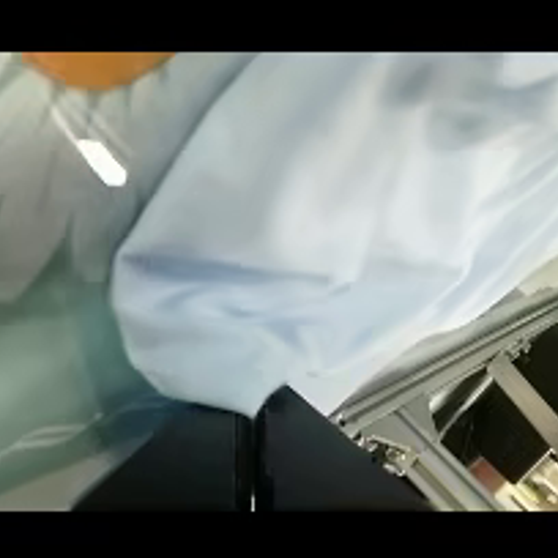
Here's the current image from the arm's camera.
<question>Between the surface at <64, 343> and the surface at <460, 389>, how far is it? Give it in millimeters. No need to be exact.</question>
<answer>473</answer>
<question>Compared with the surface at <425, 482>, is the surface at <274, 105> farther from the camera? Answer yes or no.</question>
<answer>no</answer>
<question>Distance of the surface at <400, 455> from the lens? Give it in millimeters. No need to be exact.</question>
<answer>366</answer>
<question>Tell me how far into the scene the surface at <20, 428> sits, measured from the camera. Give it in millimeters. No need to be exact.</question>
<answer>158</answer>
